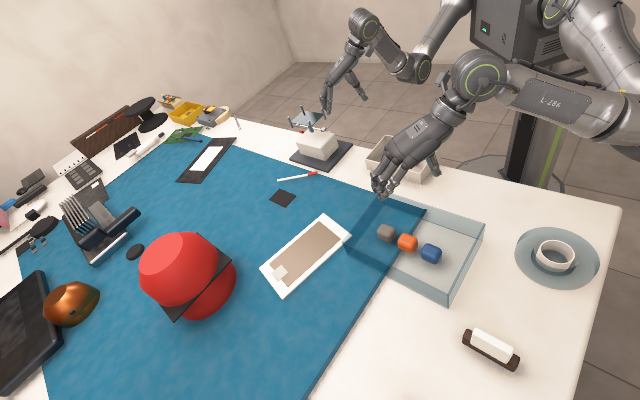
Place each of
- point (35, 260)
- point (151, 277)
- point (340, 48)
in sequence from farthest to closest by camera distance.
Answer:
point (340, 48) > point (35, 260) > point (151, 277)

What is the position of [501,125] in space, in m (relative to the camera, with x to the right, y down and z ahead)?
(1.443, -0.592, 2.251)

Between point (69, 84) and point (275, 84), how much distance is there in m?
2.375

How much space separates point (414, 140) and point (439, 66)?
3.136 metres

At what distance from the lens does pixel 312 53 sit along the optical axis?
4211mm

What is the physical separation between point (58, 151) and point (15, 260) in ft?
5.003

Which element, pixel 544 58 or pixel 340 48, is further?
pixel 340 48

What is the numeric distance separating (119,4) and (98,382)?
3.333 metres

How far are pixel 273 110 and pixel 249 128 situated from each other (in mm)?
1886

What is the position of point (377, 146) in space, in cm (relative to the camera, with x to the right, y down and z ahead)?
(26.1, -24.3, 128.4)

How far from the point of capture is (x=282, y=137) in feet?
5.578

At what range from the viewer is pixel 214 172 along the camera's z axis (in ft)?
5.450

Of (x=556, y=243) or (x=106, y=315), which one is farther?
(x=106, y=315)

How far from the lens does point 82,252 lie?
4.784ft

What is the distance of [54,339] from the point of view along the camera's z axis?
1.122 m

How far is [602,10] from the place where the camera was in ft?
2.006

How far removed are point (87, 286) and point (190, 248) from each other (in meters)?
0.705

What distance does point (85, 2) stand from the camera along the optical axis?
8.514ft

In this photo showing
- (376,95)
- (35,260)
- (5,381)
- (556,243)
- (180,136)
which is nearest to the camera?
(556,243)

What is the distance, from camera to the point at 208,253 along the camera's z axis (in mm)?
982

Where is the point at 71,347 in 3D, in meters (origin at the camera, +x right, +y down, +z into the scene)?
(-0.990, 0.588, 1.128)

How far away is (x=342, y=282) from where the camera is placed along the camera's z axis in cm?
95.3

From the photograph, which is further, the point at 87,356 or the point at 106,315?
the point at 106,315
